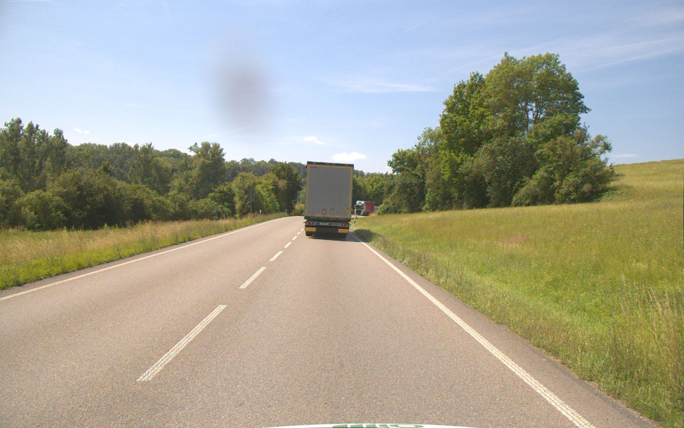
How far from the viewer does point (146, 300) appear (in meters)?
9.16

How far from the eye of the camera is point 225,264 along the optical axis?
49.0 feet

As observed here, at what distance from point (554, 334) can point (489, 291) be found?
10.3 ft

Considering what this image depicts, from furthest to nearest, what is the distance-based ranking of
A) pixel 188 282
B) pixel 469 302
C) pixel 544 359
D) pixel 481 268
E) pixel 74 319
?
pixel 481 268
pixel 188 282
pixel 469 302
pixel 74 319
pixel 544 359

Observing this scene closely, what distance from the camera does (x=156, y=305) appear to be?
345 inches

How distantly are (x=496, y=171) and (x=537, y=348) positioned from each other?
62.2 m

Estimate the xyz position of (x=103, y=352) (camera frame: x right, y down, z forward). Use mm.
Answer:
(-2530, 1402, 5950)

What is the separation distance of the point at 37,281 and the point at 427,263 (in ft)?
28.8

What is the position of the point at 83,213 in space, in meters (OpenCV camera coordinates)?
(-32.93, 0.38, 71.69)

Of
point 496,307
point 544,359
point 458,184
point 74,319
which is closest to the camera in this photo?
point 544,359

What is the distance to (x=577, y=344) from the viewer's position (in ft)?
20.6

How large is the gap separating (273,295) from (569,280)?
6.24 meters

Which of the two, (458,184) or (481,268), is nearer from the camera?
(481,268)

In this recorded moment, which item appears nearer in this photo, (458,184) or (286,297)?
(286,297)

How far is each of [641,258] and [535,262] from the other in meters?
3.34

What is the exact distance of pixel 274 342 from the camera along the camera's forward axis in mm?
6548

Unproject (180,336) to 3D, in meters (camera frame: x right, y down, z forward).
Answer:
(-1.95, 1.40, 6.73)

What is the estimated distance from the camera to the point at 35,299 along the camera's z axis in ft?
30.1

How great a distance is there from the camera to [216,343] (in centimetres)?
640

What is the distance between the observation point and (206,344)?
645 cm

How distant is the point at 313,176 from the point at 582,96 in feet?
192

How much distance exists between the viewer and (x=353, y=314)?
8417mm

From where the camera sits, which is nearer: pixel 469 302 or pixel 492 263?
pixel 469 302
